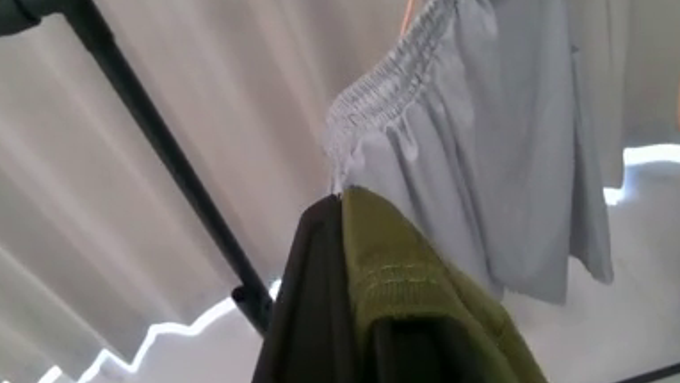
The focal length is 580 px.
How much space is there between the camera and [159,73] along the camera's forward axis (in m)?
1.147

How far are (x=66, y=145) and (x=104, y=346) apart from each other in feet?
2.121

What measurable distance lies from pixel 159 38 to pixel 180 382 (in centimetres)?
88.6

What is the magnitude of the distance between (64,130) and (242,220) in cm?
46.5

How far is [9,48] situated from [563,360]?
1.269 meters

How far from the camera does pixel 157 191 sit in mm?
1302

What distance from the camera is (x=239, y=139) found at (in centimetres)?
128.7

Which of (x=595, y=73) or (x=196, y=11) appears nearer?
(x=196, y=11)

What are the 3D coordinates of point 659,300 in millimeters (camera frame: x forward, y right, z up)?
(1296, 690, -238)

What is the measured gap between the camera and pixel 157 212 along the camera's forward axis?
134.8 cm

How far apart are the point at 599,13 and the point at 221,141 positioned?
0.825 m

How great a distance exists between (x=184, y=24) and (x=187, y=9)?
29mm

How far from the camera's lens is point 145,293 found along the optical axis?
59.11 inches

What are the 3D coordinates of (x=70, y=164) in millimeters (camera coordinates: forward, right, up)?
(1215, -586, 58)

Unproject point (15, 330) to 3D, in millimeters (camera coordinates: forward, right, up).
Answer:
(1433, -856, -365)

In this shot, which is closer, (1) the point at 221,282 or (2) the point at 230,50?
(2) the point at 230,50

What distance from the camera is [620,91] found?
53.02 inches

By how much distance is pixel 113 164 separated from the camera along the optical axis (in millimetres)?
1242

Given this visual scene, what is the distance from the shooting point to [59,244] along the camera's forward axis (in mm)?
1333

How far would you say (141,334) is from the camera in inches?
62.42
